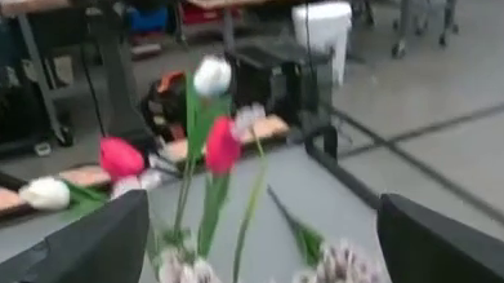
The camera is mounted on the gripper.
Input: Which of the pink-red tulip at x=123, y=159 and the green stem at x=263, y=169 is the camera farther from? Answer in a sentence.
Output: Comparing the green stem at x=263, y=169 and the pink-red tulip at x=123, y=159, the more distant object is the green stem.
Input: Check whether the width of the pink-red tulip at x=123, y=159 is under 1.9 cm. Return a boolean.
Output: False
